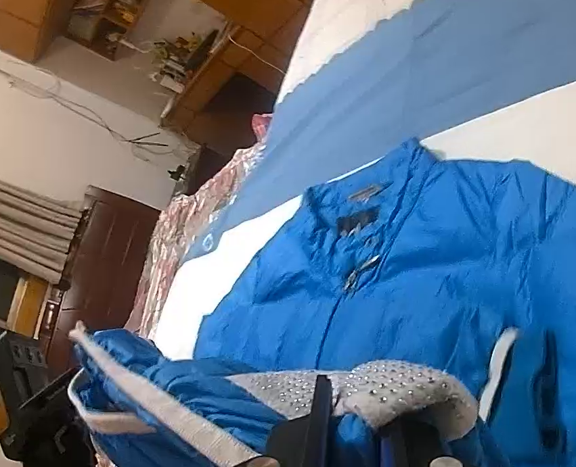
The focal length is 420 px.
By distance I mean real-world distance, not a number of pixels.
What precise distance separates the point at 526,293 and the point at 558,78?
207 millimetres

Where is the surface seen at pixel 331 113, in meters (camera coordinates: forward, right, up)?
(0.585, 0.060, 0.176)

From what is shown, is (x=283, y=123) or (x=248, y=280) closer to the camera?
(x=248, y=280)

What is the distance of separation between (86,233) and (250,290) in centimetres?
226.8

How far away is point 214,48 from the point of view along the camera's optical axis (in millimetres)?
2401

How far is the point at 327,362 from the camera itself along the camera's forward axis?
33.8 centimetres

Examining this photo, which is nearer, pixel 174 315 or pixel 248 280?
pixel 248 280

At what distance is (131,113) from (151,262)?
1.270 meters

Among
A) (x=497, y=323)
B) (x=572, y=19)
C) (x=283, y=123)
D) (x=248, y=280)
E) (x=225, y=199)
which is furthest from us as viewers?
(x=225, y=199)

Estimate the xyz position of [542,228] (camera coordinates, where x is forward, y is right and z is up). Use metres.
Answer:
(0.236, 0.166, 0.007)

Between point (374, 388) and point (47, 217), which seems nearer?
point (374, 388)

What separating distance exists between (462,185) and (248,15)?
7.091 ft

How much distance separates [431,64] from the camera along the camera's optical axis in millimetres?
440

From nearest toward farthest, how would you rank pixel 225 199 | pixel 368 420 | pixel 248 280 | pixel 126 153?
1. pixel 368 420
2. pixel 248 280
3. pixel 225 199
4. pixel 126 153

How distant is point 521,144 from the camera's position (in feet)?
0.965

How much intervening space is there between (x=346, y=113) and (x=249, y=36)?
1.961 meters

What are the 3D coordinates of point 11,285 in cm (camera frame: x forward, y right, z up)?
(218.9, -177.3, -26.6)

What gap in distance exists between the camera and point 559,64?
28.7 cm

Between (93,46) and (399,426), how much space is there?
3486 mm

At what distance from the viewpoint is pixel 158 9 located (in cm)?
259.4

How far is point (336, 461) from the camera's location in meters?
0.089

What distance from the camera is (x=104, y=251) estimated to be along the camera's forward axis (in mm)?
2443

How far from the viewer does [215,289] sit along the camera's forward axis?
0.673 metres
